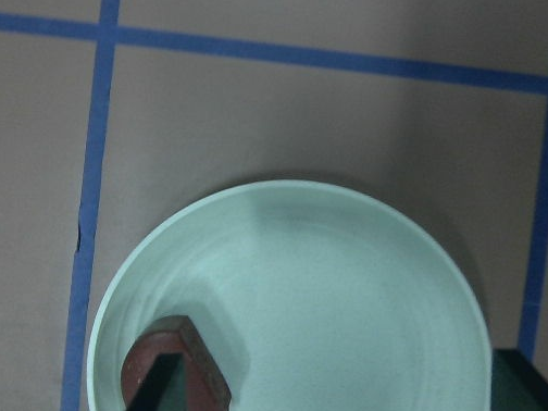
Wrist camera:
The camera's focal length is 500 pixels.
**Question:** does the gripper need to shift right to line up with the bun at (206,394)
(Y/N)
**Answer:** N.

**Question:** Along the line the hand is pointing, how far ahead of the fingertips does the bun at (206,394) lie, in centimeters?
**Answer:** 7.1

